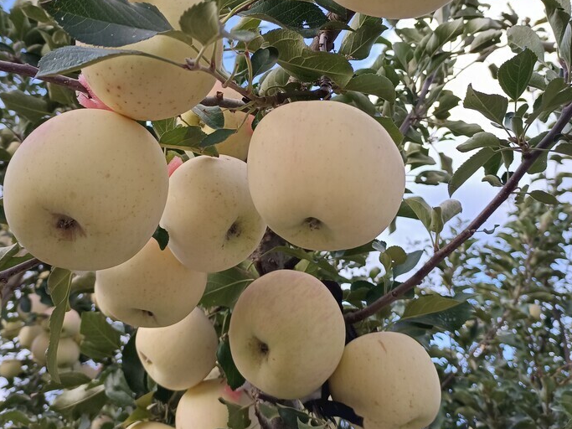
Input: Which is further into the scene, the green leaf located at (105,17) or the dark brown branch located at (476,221)?
Output: The dark brown branch
